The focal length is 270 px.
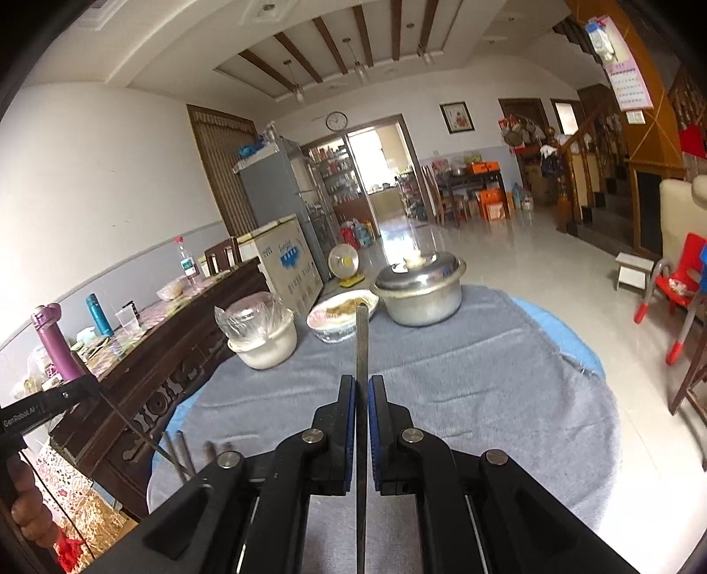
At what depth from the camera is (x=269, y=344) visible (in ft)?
1.902

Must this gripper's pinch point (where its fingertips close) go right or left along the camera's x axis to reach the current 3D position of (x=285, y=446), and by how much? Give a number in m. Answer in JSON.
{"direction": "left", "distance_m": 0.023}

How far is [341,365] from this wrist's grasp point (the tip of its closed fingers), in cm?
41.5

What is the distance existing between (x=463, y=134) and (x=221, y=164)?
3760 mm

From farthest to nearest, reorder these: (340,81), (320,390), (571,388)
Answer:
(340,81)
(320,390)
(571,388)

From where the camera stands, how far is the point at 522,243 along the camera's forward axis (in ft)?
7.982

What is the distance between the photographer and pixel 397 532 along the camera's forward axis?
0.216 metres

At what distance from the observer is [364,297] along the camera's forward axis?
0.735 m

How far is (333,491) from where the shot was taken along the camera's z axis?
0.065 m

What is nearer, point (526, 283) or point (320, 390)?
point (320, 390)

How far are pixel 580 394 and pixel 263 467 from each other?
391 millimetres

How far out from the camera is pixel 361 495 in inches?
4.12

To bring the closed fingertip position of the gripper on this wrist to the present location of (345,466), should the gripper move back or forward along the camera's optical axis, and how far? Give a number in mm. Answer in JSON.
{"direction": "back", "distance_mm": 60}

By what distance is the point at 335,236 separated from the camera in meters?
3.745

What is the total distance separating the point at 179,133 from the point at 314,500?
115.32 inches

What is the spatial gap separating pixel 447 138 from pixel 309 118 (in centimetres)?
238.2

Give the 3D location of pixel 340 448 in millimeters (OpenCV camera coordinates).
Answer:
(-5, 41, 74)

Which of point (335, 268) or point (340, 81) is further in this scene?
point (340, 81)

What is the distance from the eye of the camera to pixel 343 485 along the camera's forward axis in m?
0.064

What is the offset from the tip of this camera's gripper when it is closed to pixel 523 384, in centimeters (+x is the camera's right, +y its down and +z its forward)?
(24.1, 7.1, 20.5)

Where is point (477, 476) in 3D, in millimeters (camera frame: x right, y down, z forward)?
(35, 49, 64)

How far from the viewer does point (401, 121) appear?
367.6 centimetres

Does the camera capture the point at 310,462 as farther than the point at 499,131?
No

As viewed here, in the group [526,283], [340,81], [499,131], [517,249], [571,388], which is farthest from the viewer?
[499,131]

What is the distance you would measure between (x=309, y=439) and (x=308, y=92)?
4562mm

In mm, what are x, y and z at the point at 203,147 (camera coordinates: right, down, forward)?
(-1604, -1696, 2087)

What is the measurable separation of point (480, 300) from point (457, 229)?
134.08 inches
